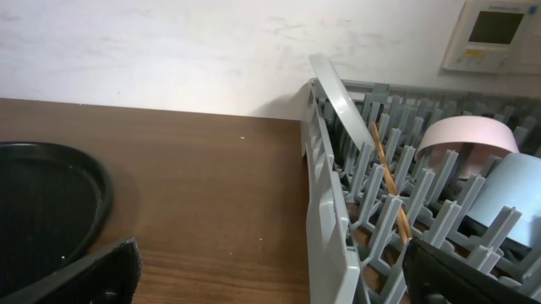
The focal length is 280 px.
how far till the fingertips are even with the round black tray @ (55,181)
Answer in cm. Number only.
25
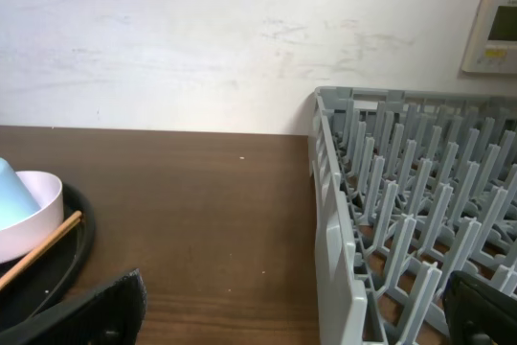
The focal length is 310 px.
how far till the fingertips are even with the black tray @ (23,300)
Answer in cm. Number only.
13
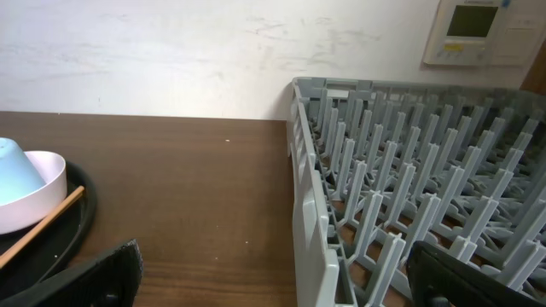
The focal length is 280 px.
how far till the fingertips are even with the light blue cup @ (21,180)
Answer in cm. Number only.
19
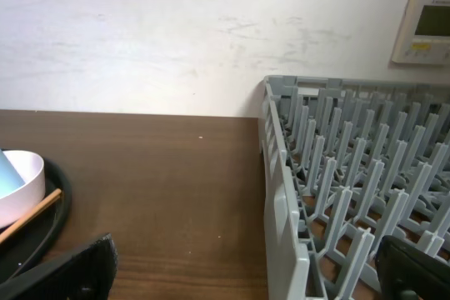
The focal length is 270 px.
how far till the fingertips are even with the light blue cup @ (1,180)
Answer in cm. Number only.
19
